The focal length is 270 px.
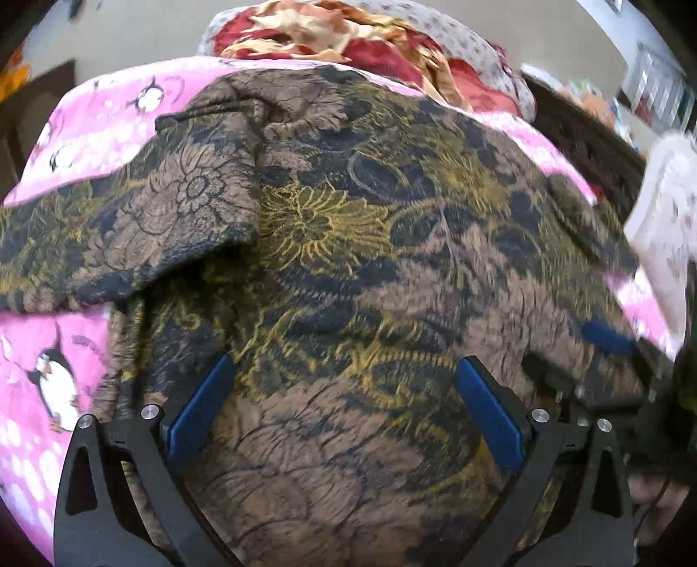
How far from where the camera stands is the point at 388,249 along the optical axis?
138 millimetres

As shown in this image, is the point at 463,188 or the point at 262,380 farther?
the point at 463,188

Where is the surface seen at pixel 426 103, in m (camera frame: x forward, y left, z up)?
(0.232, -0.089, 0.198)

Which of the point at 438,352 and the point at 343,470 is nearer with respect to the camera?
the point at 343,470

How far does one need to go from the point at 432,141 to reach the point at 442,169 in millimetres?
36

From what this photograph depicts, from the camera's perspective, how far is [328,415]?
0.089 m

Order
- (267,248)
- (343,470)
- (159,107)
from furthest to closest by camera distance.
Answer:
(159,107) → (267,248) → (343,470)

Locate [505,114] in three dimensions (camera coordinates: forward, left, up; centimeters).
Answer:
(41.8, -35.0, 37.5)

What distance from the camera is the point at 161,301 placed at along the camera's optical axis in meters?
0.098

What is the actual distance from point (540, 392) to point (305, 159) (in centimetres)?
20.1

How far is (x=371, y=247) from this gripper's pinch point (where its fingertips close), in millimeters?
57

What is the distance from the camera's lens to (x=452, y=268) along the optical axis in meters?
0.140

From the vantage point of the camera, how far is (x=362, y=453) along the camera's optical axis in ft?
0.271

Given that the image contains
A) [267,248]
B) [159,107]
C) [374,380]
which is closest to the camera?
[374,380]

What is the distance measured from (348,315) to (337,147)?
0.129 metres

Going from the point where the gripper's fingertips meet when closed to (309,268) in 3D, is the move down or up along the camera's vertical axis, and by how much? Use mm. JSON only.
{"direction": "up", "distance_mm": 43}

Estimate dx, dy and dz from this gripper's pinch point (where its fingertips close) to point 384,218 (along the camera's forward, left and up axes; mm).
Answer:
(20, -23, 74)

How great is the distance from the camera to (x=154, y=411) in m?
0.062

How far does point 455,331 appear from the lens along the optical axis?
0.116 meters

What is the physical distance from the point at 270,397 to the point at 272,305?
38 millimetres

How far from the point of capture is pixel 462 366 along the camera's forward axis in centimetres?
9.9

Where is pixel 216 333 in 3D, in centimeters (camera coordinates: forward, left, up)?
(9.7, 5.1, -1.8)

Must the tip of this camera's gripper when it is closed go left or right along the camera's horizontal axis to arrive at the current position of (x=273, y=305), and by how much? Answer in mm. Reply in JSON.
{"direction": "left", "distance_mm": 29}

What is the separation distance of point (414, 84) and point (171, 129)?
27.15 inches

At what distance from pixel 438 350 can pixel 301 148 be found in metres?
0.154

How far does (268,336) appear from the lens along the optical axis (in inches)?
4.04

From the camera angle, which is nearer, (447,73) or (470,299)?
(470,299)
